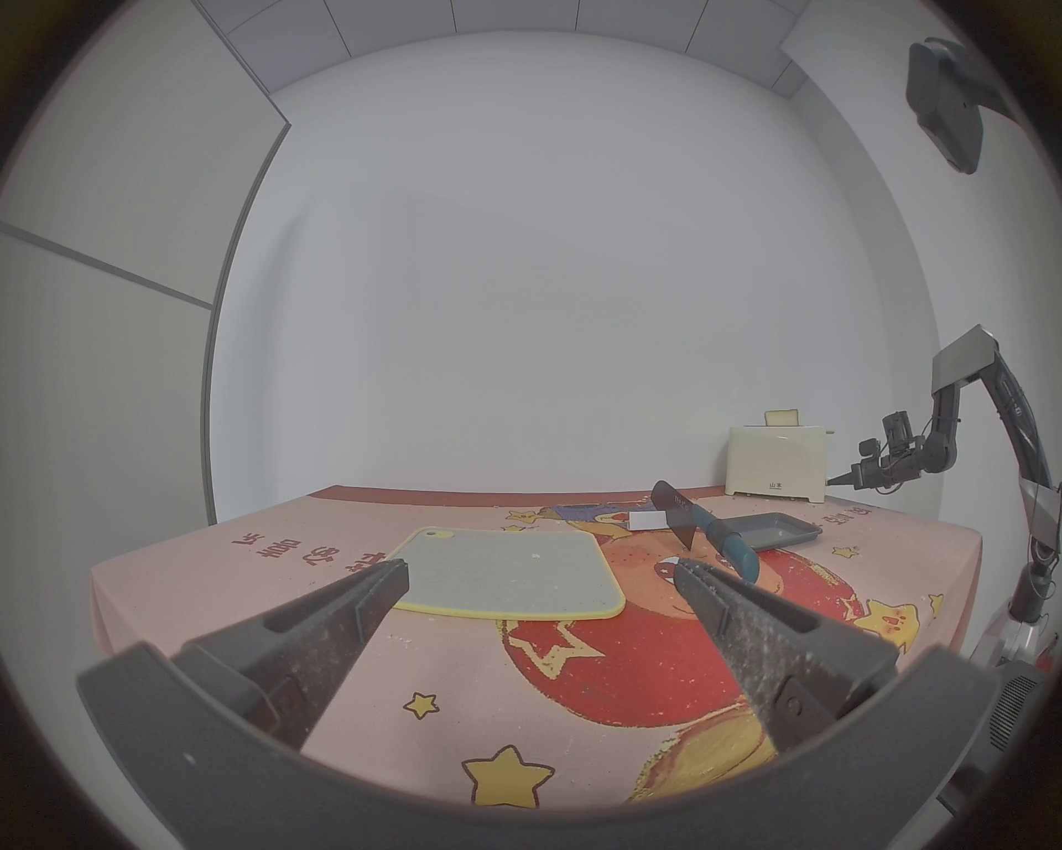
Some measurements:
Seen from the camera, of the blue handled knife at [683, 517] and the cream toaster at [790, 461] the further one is the cream toaster.
